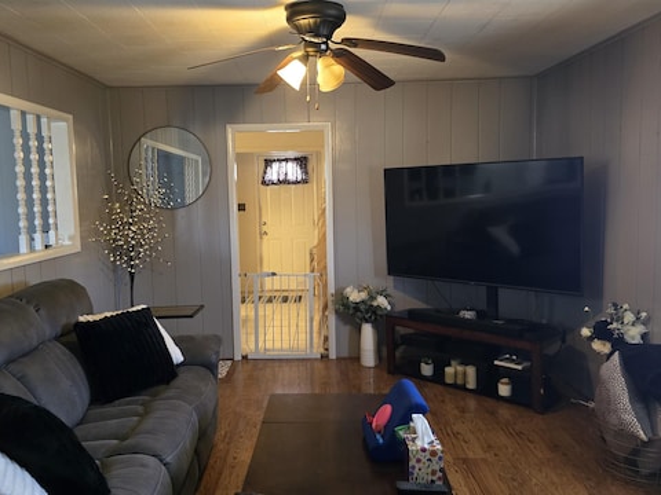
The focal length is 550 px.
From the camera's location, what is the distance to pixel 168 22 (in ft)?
9.77

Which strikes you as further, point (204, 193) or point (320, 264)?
point (320, 264)

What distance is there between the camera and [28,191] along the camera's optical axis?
375 cm

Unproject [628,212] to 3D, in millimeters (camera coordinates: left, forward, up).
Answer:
(-1849, 3541, 218)

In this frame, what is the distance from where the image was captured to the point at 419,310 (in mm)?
4501

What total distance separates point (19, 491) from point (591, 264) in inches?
145

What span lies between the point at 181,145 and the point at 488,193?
101 inches

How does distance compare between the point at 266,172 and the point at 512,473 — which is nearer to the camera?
the point at 512,473

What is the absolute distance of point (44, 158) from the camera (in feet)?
12.1

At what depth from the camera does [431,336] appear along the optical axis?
4.48m

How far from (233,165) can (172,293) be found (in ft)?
4.15

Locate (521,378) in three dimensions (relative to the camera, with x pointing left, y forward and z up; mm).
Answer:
(-1321, 3910, -914)

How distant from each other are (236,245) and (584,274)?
2.76 m

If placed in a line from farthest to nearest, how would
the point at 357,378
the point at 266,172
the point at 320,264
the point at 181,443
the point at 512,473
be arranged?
the point at 266,172
the point at 320,264
the point at 357,378
the point at 512,473
the point at 181,443

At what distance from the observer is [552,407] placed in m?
3.82

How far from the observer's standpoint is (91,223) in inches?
166

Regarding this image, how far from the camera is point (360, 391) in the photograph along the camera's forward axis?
4189 mm

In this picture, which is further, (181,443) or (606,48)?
(606,48)

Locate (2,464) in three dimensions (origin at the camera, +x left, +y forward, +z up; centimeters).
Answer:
(96, 156, -64)

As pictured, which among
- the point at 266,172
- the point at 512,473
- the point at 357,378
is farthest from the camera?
the point at 266,172

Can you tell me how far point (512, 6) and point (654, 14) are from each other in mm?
872

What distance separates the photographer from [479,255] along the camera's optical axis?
4.20 m

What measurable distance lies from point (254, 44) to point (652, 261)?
2.72 metres
